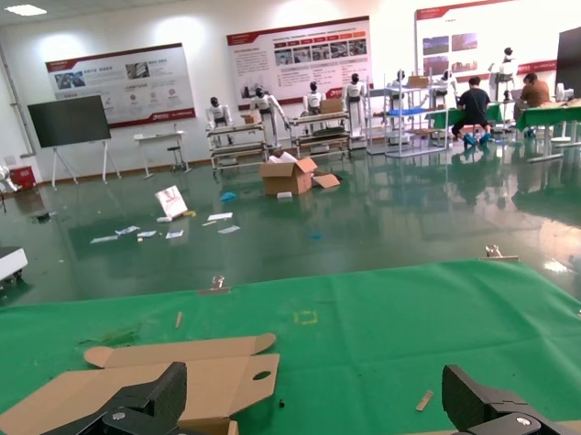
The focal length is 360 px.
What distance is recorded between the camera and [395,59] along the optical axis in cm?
661.7

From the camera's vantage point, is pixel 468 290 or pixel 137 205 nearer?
pixel 468 290

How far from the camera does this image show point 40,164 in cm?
655.3

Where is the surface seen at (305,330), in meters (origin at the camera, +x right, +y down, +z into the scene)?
(0.025, 0.184, 0.586)

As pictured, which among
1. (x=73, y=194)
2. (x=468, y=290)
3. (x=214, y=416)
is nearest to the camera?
(x=214, y=416)

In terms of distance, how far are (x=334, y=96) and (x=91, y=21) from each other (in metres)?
4.423

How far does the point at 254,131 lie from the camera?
22.163 feet

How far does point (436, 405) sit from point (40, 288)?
121.63 inches

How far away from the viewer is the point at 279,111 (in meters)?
6.772

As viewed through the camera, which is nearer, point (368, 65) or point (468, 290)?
point (468, 290)

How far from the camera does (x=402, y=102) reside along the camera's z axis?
5985mm

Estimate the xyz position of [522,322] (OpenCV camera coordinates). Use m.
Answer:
(0.348, 0.158, 0.529)

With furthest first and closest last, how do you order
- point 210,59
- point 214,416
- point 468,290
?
1. point 210,59
2. point 468,290
3. point 214,416

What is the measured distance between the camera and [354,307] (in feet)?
2.077

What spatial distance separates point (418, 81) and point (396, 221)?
381.4 cm

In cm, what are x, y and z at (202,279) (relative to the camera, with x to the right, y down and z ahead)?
(-64.0, 45.2, 260.4)

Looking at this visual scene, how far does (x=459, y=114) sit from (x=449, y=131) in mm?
366

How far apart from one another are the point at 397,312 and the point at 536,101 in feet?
17.672

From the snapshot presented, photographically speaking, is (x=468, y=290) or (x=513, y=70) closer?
(x=468, y=290)

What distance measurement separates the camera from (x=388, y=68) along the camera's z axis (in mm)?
6671

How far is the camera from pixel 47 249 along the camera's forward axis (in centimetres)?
355.2

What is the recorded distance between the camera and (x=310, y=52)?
6.634 m

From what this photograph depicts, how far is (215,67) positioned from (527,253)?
19.427 feet
